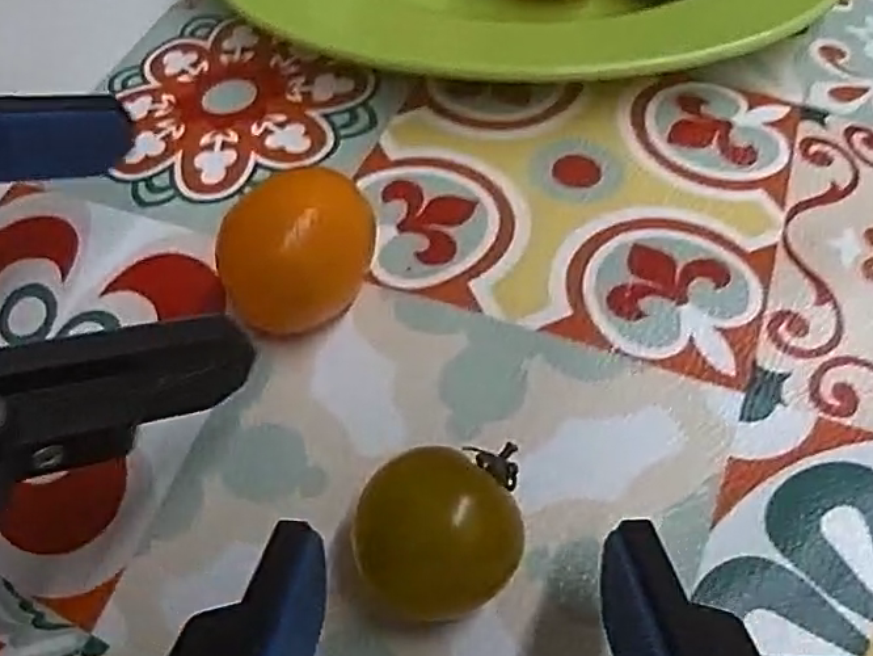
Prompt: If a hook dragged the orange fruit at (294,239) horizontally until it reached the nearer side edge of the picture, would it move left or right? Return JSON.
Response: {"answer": "left"}

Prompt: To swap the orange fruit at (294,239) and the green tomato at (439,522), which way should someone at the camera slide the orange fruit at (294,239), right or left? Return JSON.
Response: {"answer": "right"}

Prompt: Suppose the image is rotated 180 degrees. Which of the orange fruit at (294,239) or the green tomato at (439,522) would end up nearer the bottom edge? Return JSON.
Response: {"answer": "the orange fruit"}

